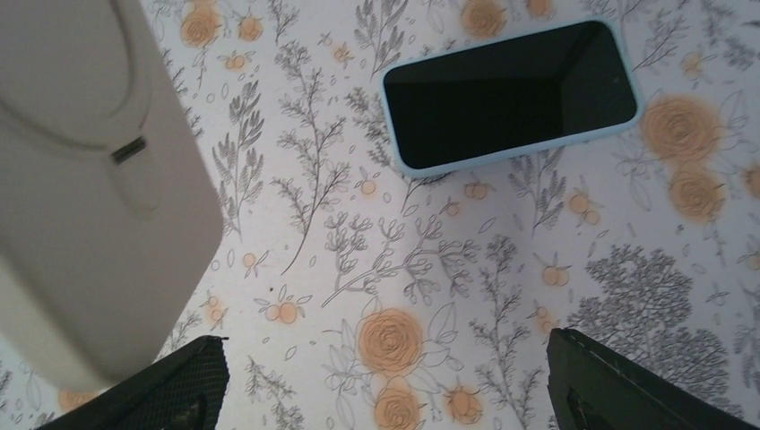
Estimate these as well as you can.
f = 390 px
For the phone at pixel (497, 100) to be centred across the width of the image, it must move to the left.
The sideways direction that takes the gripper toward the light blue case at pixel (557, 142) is right.
